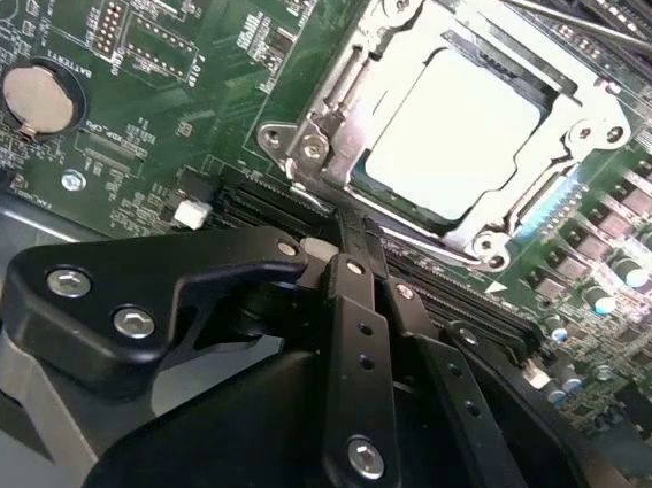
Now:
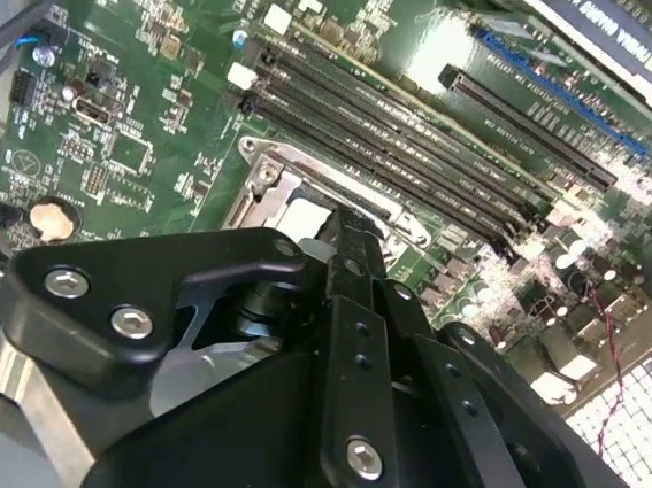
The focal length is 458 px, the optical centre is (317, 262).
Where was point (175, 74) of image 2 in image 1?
out of view
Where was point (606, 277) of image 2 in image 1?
out of view
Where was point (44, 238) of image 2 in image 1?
[27, 129]
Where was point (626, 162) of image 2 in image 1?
out of view
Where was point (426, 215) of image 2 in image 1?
[630, 91]
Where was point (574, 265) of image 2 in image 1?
out of view
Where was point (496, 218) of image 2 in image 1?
out of view
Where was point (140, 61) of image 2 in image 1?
out of view
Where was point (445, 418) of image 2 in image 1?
on the gripper
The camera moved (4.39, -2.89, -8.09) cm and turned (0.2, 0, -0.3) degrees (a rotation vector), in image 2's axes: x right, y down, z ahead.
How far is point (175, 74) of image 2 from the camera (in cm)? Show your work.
Same point in image 1: out of view, so can't triangulate
Estimated depth ≈ 18.5 cm
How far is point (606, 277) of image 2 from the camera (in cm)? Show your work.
Same point in image 1: out of view, so can't triangulate
Estimated depth ≈ 22.3 cm
